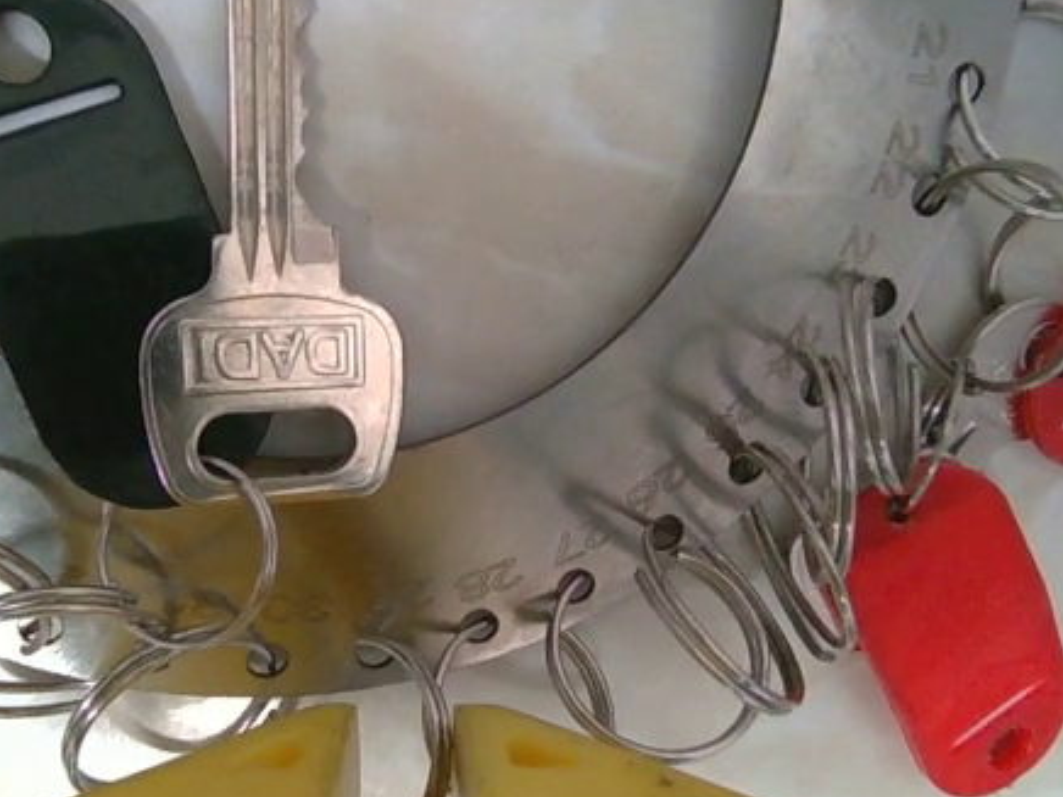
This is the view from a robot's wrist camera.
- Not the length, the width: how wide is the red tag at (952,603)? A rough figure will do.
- 22mm
